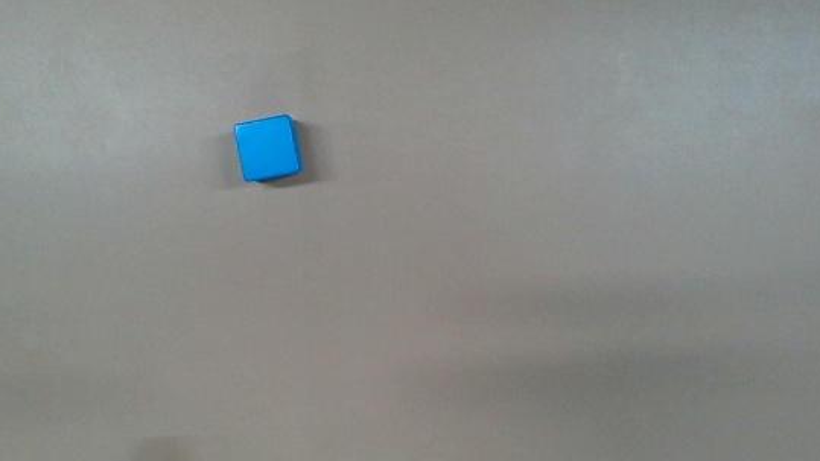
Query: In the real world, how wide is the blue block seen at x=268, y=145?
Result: Approximately 4.9 centimeters.
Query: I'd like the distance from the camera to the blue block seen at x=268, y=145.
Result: Maybe 50.2 centimeters.
